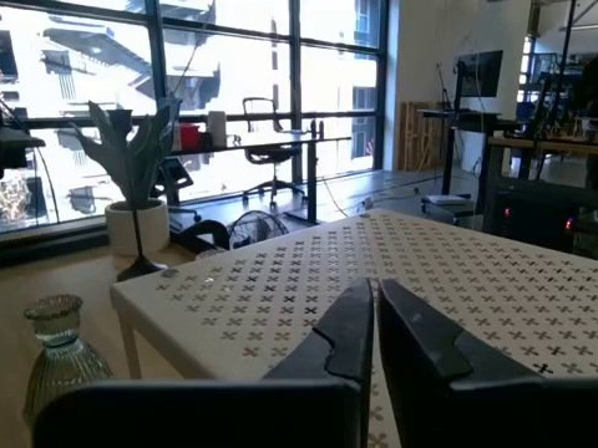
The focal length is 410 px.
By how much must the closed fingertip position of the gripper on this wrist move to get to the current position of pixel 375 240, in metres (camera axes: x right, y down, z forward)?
(0.032, -0.007, 0.172)

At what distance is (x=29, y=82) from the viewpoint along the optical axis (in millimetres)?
3193

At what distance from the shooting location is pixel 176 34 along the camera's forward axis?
372.7cm

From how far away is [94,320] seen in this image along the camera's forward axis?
1.600ft

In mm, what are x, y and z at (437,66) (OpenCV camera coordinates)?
(2048, -2323, 5733)

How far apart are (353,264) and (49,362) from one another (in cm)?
26.7

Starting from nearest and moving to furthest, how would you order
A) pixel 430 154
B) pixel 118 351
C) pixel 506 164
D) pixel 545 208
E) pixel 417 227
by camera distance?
pixel 417 227, pixel 118 351, pixel 545 208, pixel 506 164, pixel 430 154

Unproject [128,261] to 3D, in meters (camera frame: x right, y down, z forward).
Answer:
(-0.262, 0.059, 0.658)

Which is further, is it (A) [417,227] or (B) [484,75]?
(B) [484,75]

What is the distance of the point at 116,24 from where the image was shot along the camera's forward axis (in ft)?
11.19

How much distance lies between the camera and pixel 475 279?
0.22 metres

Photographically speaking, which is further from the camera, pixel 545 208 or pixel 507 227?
pixel 507 227

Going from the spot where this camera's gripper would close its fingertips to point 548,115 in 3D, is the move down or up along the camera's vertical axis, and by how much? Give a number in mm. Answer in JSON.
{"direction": "up", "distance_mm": 837}

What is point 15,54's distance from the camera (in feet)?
10.18

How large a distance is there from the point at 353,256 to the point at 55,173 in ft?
12.00

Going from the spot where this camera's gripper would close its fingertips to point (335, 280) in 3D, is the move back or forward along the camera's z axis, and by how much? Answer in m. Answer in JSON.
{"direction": "forward", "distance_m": 0.108}

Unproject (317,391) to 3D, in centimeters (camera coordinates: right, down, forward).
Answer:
(0.2, 1.4, 3.5)

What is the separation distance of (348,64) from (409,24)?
1.12 m

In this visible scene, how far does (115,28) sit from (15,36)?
67.4cm

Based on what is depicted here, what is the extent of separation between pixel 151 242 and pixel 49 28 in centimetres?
331.0

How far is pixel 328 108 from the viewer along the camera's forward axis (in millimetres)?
5091

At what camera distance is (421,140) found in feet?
19.36

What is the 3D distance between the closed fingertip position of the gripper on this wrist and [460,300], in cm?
10.5

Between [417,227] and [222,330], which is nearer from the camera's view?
[222,330]

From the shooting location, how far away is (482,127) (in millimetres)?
3188

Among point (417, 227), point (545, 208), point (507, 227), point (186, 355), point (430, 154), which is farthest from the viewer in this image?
point (430, 154)

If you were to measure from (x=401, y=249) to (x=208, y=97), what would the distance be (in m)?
4.10
